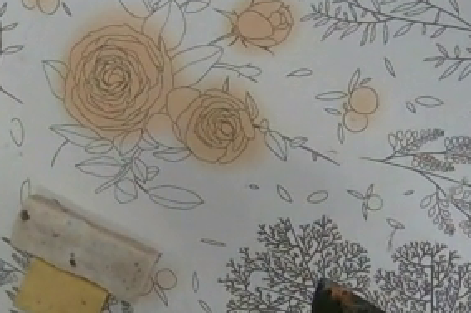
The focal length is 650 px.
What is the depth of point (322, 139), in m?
0.233
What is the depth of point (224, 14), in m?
0.231
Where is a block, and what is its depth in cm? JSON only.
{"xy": [83, 262], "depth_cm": 24.4}
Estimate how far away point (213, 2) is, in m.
0.231
